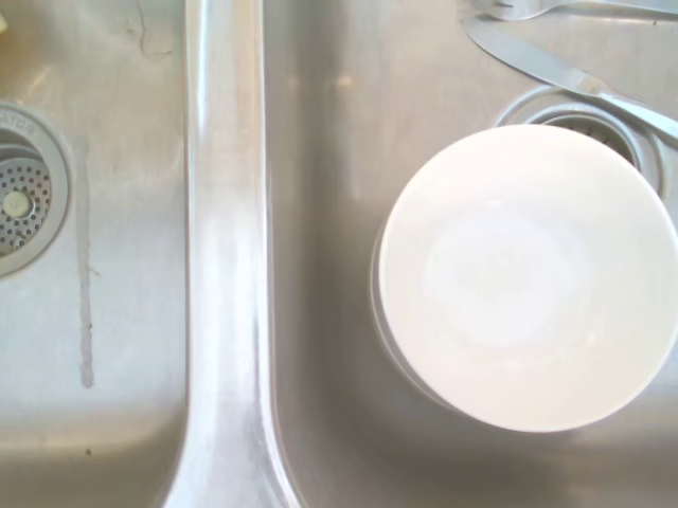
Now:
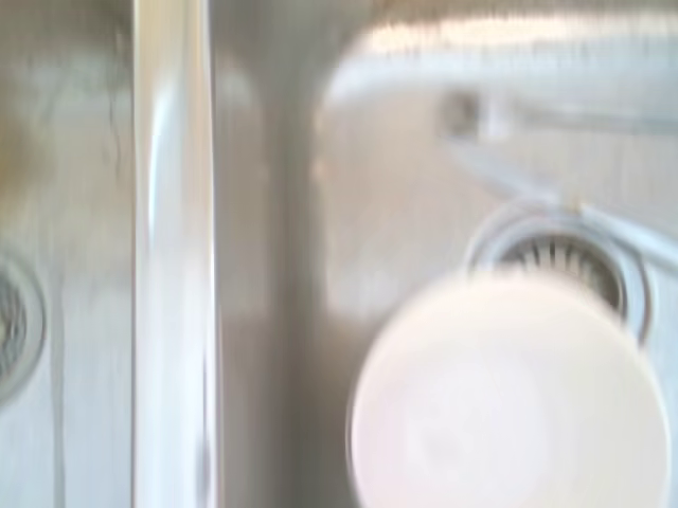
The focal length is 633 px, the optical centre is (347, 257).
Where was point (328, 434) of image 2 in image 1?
[347, 307]
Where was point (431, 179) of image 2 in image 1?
[455, 63]
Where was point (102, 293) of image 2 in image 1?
[126, 164]
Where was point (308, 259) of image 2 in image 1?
[331, 138]
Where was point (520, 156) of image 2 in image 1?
[544, 43]
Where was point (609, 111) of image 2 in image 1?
[632, 3]
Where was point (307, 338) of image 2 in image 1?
[329, 214]
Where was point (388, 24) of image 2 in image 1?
out of view
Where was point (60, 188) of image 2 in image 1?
[86, 58]
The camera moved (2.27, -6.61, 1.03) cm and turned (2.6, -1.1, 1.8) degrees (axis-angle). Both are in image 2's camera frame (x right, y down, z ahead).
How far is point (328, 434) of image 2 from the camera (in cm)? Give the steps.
Match in image 1: (347, 307)
Lens distortion: small
With the camera's turn undone = (347, 307) rotated by (-2.6, 1.1, -1.8) degrees = (361, 336)
Disparity in y = 336 − 434 = -98 px
Pixels from centre = 336 − 257 = 79 px
Depth = (focal length × move down − pixels from centre × move ahead) / disparity = (633 × (-6.61) − 79 × 1.03) / (-98) = (-4184.13 − 81.37) / (-98) = -4265.5 / (-98) = 43.5 cm
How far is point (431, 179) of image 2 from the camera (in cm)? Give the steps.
Match in image 1: (455, 63)
Lens distortion: small
With the camera's turn undone = (455, 63) rotated by (-2.6, 1.1, -1.8) degrees = (460, 90)
Disparity in y = 90 − 179 = -89 px
Pixels from centre = 90 − 257 = -167 px
Depth = (focal length × move down − pixels from centre × move ahead) / disparity = (633 × (-6.61) − (-167) × 1.03) / (-89) = (-4184.13 − (-172.01)) / (-89) = -4012.12 / (-89) = 45.1 cm
